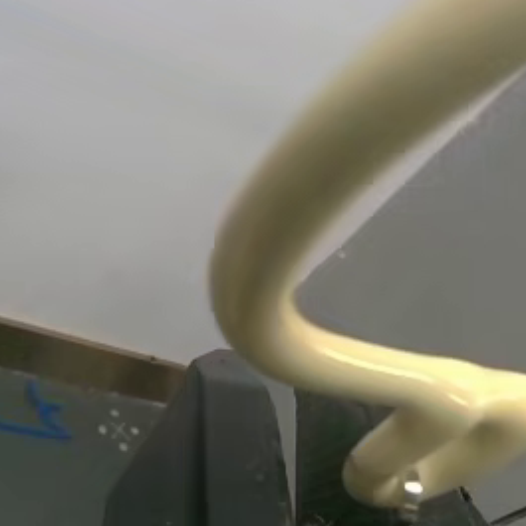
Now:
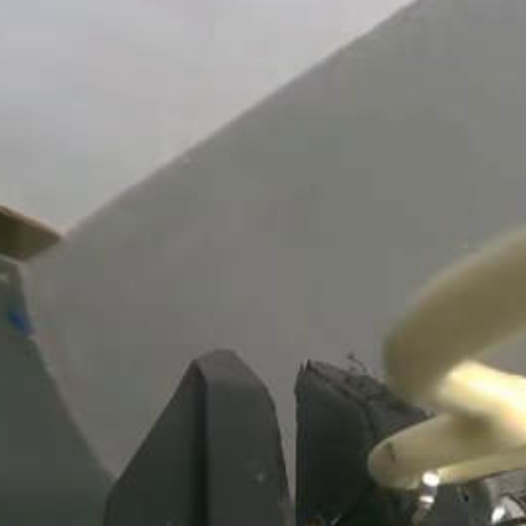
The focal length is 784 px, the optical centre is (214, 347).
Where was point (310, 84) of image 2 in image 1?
[425, 183]
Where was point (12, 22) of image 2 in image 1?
[130, 186]
